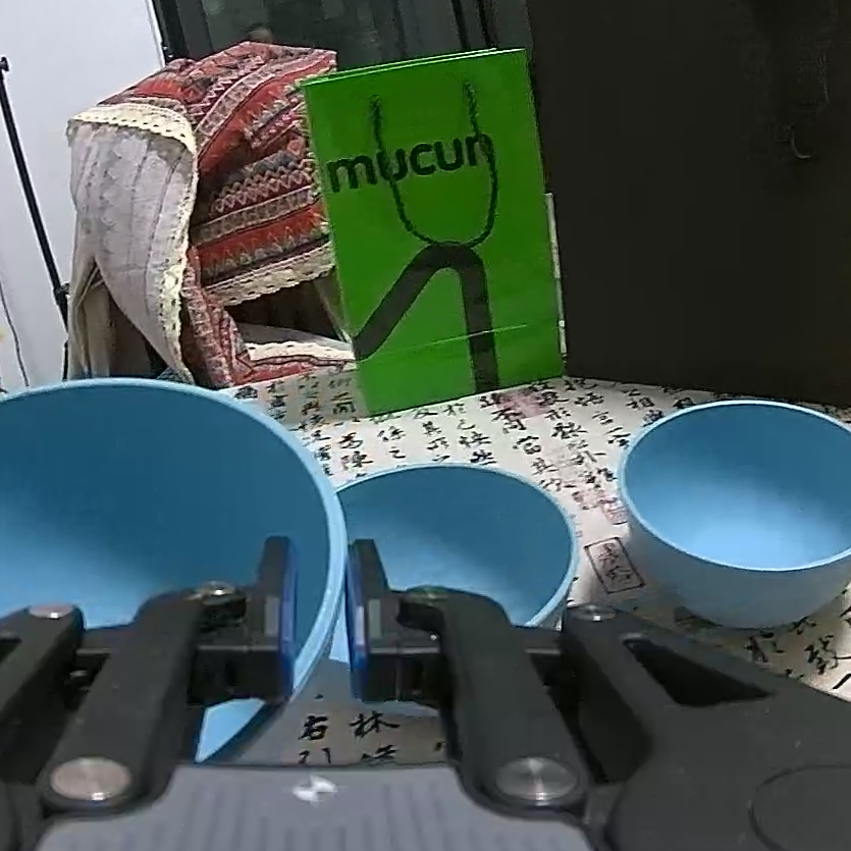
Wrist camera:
To push the black bag at <702, 95> off the nearer of the photo's left and right edges, which side of it do I poke, right or left?
A) left
B) right
Answer: A) left
To push the top bowl at <753, 504> out of the shot without it ever being centred, should the camera turn left or right?
A) left
B) right
Answer: A) left
